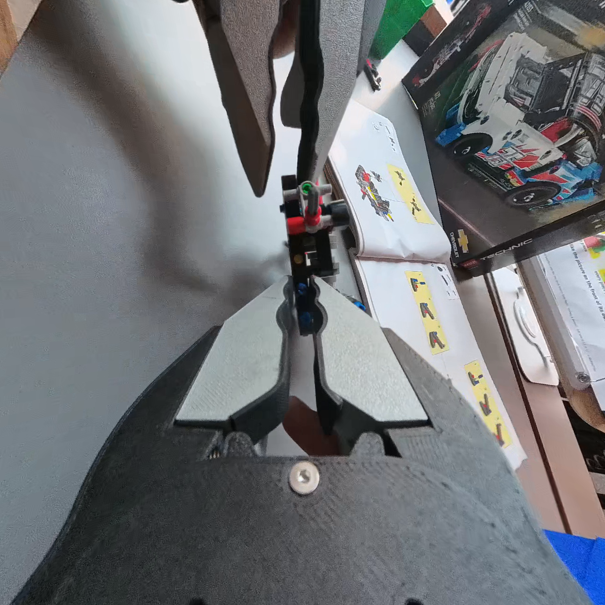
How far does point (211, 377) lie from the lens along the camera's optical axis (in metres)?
0.07

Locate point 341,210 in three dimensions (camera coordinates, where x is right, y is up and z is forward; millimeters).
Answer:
(20, 45, 125)

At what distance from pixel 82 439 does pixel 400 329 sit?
25.1cm

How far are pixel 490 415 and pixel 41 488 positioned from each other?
1.282 feet

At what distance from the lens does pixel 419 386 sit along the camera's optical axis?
7.3cm

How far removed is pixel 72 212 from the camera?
0.463ft

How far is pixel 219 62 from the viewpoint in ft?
0.35

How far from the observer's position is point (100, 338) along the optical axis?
0.13 m

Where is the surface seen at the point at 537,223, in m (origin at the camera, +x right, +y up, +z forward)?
(0.286, 0.096, 0.309)

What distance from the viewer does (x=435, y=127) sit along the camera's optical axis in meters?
0.48

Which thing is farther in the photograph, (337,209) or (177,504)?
(337,209)

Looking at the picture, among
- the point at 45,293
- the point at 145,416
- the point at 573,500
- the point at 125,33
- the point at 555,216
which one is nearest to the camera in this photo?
the point at 145,416

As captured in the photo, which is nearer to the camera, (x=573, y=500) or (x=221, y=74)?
(x=221, y=74)

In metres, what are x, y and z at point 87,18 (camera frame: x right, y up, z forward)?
(-0.154, 0.204, 0.184)

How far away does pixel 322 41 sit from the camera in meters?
0.12

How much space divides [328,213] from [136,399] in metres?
0.14

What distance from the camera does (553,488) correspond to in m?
0.35

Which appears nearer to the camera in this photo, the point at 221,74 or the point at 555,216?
the point at 221,74

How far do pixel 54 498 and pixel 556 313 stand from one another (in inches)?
20.14

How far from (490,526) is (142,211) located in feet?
0.67

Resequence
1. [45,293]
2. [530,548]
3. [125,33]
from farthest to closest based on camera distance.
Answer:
[125,33]
[45,293]
[530,548]

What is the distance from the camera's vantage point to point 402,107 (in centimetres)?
48.9

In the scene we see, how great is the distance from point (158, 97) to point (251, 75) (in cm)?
14.0
